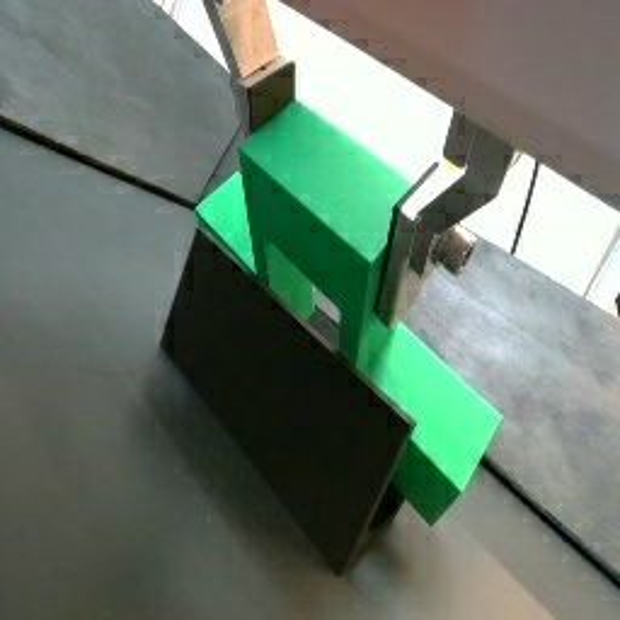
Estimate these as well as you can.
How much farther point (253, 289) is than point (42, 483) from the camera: 2.4 inches.
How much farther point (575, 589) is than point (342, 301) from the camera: 2.0 inches.
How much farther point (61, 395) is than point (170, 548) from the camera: 0.9 inches.
